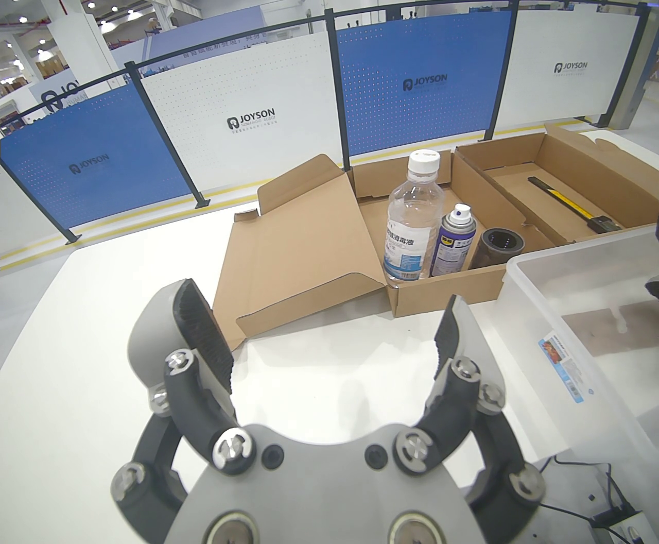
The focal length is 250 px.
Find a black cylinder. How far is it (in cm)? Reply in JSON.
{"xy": [497, 244], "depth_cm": 31.7}
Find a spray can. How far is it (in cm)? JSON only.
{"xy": [458, 225], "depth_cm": 29.5}
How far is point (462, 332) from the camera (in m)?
0.098
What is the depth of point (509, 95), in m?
2.093
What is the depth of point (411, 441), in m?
0.060
